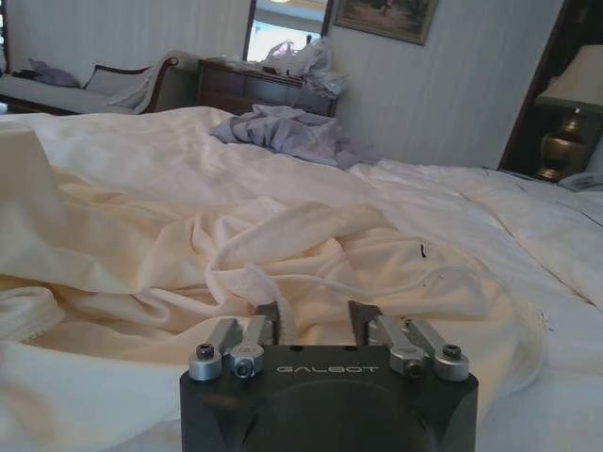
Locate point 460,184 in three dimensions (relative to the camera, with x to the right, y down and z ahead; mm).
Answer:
(512, -138, 1153)

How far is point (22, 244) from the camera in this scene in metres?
0.23

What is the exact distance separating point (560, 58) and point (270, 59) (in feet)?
7.61

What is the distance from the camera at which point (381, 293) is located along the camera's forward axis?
0.900ft

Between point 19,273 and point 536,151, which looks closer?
point 19,273

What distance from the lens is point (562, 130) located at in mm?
2067

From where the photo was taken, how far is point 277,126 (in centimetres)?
105.3

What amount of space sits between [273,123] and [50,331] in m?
0.89

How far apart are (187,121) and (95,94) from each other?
2.72m

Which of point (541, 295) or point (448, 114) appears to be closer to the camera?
point (541, 295)

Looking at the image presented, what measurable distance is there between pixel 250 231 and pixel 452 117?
11.351 ft

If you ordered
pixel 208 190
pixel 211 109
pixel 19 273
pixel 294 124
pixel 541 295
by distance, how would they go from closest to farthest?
pixel 19 273, pixel 541 295, pixel 208 190, pixel 294 124, pixel 211 109

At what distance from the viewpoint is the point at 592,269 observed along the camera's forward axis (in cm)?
48.9

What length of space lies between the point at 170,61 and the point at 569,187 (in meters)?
2.71

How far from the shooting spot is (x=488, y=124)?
10.707ft

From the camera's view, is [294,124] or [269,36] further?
[269,36]

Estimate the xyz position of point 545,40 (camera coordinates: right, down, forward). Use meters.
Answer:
(2.051, -1.542, 3.010)

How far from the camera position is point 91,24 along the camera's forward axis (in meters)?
3.46

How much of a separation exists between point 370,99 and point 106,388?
348.3 centimetres

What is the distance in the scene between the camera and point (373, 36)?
10.435ft

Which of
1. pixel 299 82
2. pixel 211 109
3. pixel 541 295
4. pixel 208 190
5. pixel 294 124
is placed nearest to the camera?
pixel 541 295

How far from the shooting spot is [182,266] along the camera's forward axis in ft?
0.98

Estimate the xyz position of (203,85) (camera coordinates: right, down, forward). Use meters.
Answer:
(-0.767, -1.180, 3.032)
